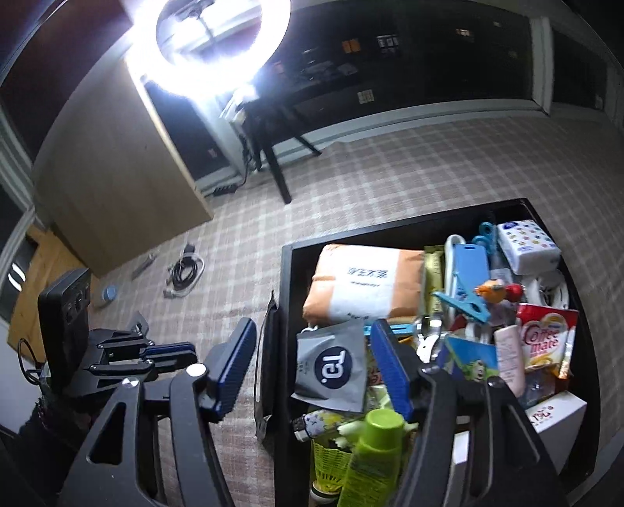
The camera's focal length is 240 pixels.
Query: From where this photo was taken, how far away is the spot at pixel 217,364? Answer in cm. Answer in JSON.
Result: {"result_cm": 7.7}
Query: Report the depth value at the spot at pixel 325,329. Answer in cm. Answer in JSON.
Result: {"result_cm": 20.8}
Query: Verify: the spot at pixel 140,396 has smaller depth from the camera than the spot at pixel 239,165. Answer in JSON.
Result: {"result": true}
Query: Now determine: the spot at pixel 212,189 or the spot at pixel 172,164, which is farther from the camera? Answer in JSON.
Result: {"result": "spot at pixel 212,189"}
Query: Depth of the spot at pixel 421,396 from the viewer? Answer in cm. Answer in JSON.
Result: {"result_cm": 6.6}
